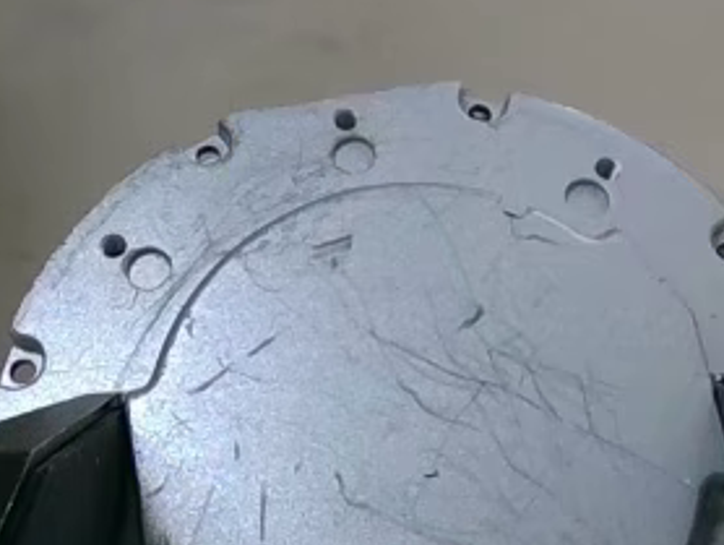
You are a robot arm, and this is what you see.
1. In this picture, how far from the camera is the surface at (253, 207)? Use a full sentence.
In this image, the depth of the surface at (253, 207) is roughly 4.2 inches.
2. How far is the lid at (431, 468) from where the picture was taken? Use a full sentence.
The lid at (431, 468) has a depth from the camera of 3.7 inches.
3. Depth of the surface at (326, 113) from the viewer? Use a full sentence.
Along the camera's viewing axis, the surface at (326, 113) is 4.4 inches out.
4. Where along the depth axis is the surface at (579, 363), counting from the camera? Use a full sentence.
The surface at (579, 363) is at a depth of 3.8 inches.
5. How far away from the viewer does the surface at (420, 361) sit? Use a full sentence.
Along the camera's viewing axis, the surface at (420, 361) is 3.8 inches out.
